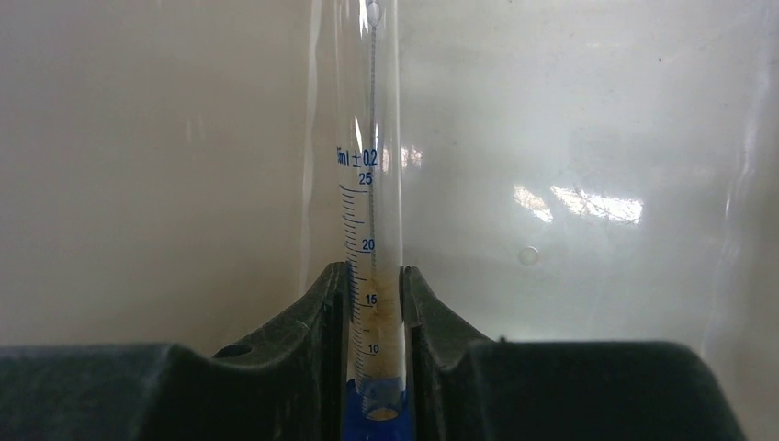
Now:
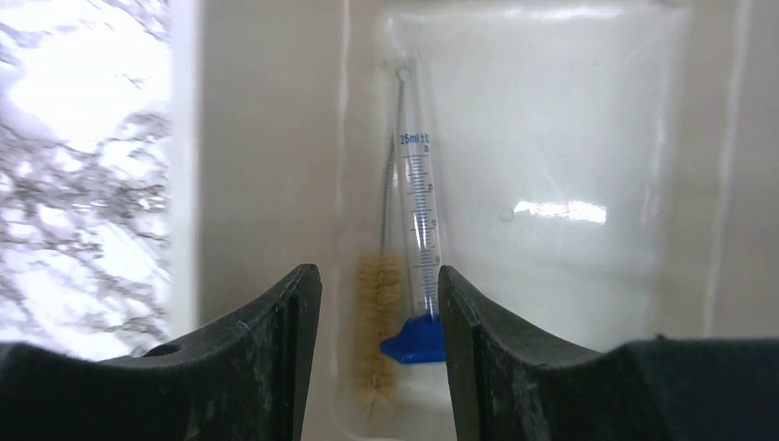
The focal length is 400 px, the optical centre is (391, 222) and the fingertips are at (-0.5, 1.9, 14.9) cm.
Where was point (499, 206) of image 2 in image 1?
[519, 243]
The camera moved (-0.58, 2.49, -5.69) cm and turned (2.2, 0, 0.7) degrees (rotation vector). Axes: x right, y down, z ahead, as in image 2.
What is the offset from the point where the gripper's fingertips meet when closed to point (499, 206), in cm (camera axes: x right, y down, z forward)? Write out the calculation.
Match in image 1: (519, 243)
Lens distortion: small
Without the rotation = (519, 243) rotated by (-2.2, 0, -0.7) degrees = (520, 257)
Parallax in y = 257 - 206 = 51 px
Pixels from centre = 257 - 222 = 35 px
Depth = (focal length * move down - pixels from centre * move ahead) / parallax = (400 * 2.49 - 35 * (-5.69)) / 51 = (996 - (-199.15)) / 51 = 1195.15 / 51 = 23.4 cm
Right of the camera = (x - centre x) * depth / focal length = (499 - 391) * 23.4 / 400 = 6.3 cm
Down from the camera = (y - centre y) * depth / focal length = (206 - 222) * 23.4 / 400 = -0.9 cm
From the fingertips = (right, down, depth) - fingertips = (6.3, -0.9, 23.4) - (-0.5, 1.9, 14.9) = (6.8, -2.8, 8.5) cm
If I closed now, would that point be between the fingertips? no
